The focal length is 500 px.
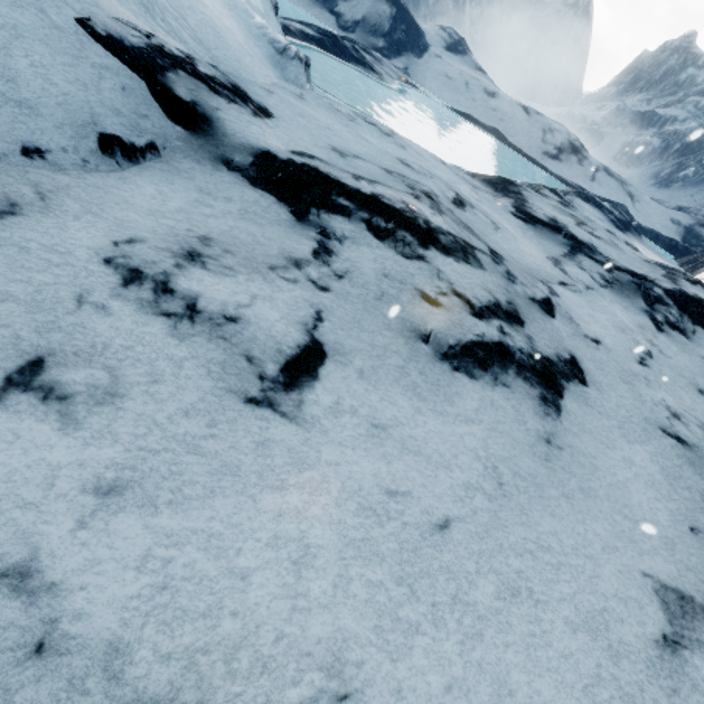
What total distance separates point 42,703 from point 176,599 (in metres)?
0.53

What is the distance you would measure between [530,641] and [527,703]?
14.4 inches

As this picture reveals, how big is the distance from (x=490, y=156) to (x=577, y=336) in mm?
22728

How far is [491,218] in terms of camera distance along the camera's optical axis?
1099cm

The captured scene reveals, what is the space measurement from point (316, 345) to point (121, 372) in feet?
4.64

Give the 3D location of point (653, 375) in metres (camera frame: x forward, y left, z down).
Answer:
(7.64, -4.81, 0.39)

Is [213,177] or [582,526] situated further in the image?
[213,177]

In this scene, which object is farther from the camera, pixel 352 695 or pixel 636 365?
pixel 636 365

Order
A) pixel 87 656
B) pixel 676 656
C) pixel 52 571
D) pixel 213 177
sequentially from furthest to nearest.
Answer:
pixel 213 177 > pixel 676 656 > pixel 52 571 > pixel 87 656

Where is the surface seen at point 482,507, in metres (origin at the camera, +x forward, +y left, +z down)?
(3.40, -0.93, 1.11)

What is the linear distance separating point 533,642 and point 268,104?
8.14 metres

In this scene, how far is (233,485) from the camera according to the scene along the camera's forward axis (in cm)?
260

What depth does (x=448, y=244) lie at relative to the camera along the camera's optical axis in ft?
21.2

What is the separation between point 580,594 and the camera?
10.4 feet

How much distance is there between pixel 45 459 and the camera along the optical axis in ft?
7.49

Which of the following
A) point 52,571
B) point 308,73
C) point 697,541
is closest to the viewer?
point 52,571

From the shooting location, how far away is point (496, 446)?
13.4 feet

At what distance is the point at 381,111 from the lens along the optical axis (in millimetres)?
20173

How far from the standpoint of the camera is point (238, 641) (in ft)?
6.65

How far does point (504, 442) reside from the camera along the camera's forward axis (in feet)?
13.7

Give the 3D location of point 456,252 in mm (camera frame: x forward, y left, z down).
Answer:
(6459, -1360, -1260)

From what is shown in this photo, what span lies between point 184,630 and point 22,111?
14.2 feet

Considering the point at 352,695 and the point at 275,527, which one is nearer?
the point at 352,695
